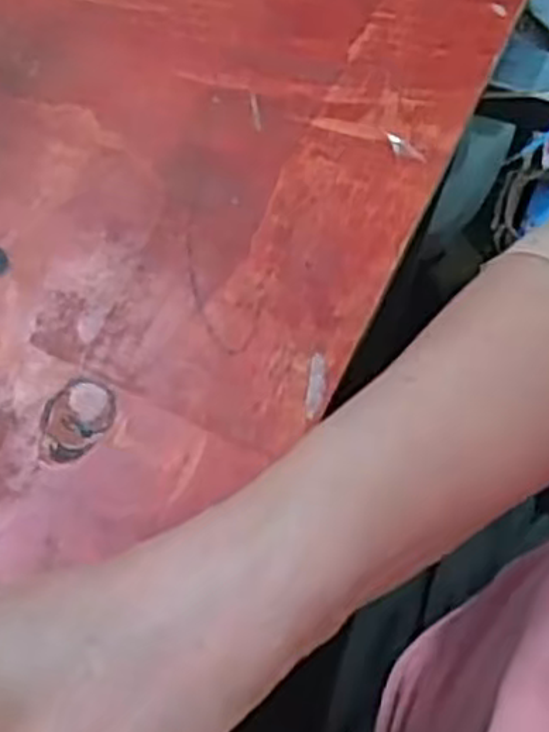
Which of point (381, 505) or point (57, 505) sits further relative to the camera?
point (57, 505)

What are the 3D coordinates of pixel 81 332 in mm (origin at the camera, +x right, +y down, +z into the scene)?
(-73, -13, 355)

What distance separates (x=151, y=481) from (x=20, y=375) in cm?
6.3

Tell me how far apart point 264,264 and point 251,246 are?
0.034 ft

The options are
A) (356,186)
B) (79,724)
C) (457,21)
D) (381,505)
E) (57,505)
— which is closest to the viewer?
(79,724)

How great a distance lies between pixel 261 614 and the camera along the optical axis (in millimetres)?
214

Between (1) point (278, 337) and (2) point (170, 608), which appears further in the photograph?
(1) point (278, 337)

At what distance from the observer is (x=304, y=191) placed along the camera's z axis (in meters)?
0.40

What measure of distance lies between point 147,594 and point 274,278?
0.18 m

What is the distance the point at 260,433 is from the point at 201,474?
26 mm

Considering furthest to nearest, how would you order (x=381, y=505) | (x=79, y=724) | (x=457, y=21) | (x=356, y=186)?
1. (x=457, y=21)
2. (x=356, y=186)
3. (x=381, y=505)
4. (x=79, y=724)

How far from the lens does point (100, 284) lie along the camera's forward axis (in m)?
0.37

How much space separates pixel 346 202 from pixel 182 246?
0.07m

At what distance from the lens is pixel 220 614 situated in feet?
0.69

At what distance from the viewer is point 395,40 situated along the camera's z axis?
1.476ft

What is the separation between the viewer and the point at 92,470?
0.33 metres

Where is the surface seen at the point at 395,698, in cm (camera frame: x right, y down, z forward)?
(4.3, 11.7, 35.5)

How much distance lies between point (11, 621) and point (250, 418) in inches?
5.72

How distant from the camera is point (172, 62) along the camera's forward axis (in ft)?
1.41

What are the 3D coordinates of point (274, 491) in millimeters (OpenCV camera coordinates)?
(0, 30, 236)

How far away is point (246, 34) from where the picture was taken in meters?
0.44

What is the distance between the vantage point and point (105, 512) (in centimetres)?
32.2

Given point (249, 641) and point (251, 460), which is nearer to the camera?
point (249, 641)
